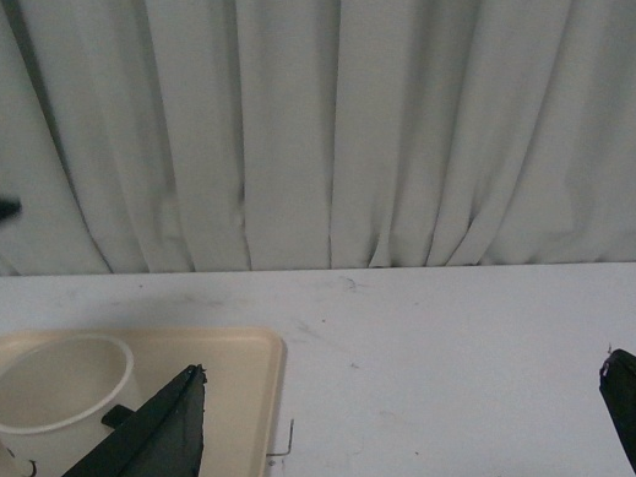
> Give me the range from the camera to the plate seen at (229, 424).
Approximately 409 millimetres
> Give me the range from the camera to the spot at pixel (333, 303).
Approximately 565 millimetres
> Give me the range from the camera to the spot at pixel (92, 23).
Approximately 447 millimetres
